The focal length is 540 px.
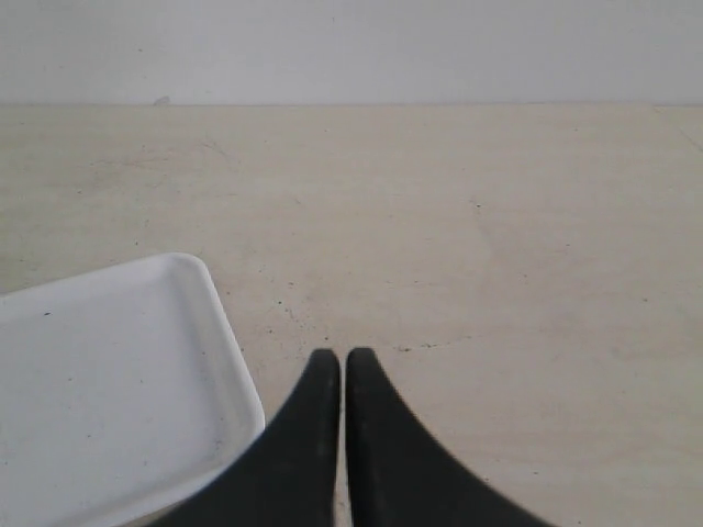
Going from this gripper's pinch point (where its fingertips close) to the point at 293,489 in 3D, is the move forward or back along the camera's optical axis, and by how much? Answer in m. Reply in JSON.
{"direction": "back", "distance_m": 0.054}

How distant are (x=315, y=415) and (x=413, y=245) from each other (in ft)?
1.170

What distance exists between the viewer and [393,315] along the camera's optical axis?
0.373m

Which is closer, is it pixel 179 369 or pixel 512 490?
pixel 512 490

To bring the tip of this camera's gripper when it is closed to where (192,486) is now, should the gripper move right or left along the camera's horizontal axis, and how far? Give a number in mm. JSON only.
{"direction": "left", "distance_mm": 78}

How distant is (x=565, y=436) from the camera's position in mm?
300

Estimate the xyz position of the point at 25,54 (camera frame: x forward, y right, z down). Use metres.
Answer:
(0.639, -0.379, -0.218)

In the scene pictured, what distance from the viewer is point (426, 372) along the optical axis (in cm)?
33.4

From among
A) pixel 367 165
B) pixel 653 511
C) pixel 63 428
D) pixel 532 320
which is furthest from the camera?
pixel 367 165

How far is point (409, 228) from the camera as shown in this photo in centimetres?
45.6

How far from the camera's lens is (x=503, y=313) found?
37.6 centimetres

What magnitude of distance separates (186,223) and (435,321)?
0.747ft

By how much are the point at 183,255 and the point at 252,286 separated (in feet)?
0.195

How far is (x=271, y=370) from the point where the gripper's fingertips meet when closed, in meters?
0.225

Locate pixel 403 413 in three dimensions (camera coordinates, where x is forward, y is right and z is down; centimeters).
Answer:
(8.8, 0.9, 2.8)

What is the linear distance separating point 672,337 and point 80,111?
0.640m

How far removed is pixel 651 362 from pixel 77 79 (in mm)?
665

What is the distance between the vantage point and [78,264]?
41.6 centimetres

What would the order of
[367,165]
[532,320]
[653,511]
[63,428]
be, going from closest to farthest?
[653,511] < [63,428] < [532,320] < [367,165]

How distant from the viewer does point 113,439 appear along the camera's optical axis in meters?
0.297

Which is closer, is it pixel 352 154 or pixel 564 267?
pixel 564 267

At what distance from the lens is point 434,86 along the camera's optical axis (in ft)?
2.206

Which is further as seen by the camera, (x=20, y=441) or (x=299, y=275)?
(x=299, y=275)

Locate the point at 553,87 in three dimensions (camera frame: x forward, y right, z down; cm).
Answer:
(67.3, 25.1, -19.0)

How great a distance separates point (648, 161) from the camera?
1.806ft

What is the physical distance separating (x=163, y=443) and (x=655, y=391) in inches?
11.22

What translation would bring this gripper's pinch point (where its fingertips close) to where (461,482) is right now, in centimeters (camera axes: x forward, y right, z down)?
(-5.2, 1.5, -0.2)
